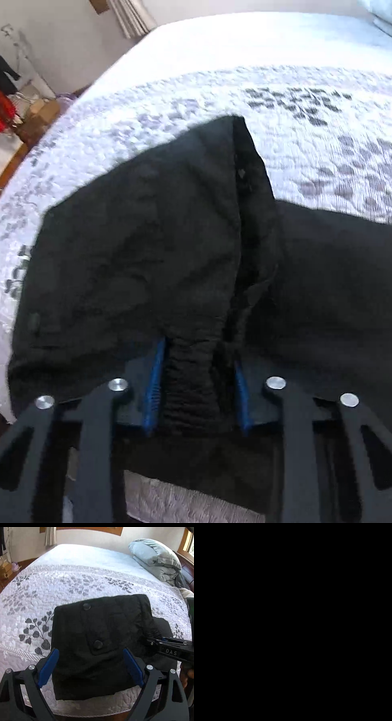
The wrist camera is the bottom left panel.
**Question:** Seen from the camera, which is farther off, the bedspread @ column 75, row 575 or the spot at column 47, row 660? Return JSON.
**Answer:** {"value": "bedspread @ column 75, row 575"}

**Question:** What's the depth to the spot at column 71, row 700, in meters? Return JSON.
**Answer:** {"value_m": 0.151}

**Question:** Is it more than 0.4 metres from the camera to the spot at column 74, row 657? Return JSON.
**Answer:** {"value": false}

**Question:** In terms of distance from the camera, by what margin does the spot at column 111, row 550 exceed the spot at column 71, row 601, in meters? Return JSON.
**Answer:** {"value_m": 0.806}

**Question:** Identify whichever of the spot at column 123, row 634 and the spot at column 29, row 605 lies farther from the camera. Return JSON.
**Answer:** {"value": "spot at column 29, row 605"}

